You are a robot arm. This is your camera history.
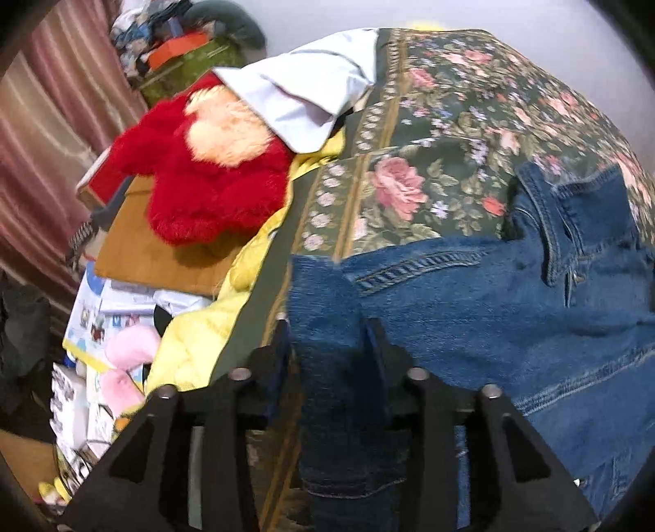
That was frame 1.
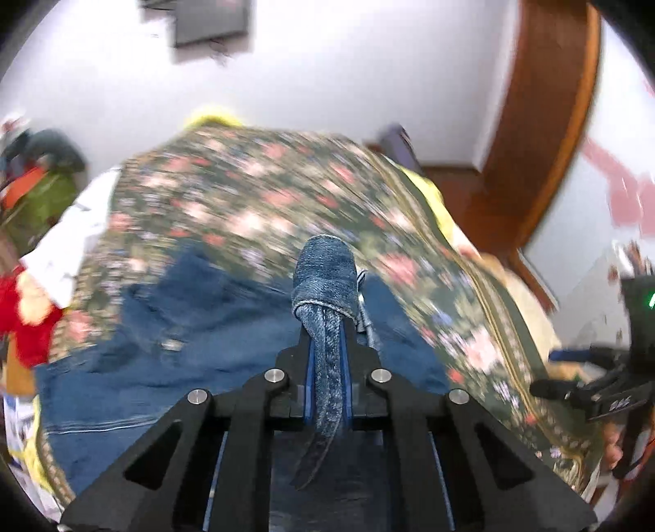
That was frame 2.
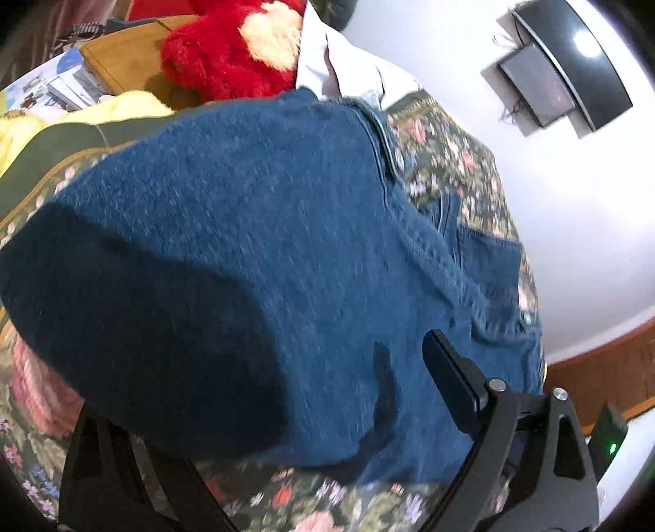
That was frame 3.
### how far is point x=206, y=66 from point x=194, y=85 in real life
3 cm.

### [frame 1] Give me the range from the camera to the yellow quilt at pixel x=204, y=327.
15 cm.

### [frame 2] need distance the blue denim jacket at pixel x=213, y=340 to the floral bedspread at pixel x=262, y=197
25 cm.

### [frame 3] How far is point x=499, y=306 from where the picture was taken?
25 cm.

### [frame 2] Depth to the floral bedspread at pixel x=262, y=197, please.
42 cm.

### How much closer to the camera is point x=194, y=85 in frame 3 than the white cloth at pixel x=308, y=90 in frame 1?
9 cm.

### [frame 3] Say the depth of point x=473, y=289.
25 cm.

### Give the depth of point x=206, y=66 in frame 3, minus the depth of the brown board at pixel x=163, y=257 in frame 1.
-11 cm.

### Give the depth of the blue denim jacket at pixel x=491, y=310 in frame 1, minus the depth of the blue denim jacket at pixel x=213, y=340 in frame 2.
-17 cm.

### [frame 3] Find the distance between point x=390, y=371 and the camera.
14 cm.

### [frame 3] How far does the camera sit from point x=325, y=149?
11 cm.

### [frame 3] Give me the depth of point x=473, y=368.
8 cm.

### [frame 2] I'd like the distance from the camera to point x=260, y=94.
111 cm.

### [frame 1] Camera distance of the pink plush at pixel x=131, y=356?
28 cm.

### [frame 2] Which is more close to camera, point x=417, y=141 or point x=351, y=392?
Point x=351, y=392.

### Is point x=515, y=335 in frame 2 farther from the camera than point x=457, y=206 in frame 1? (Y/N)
Y.

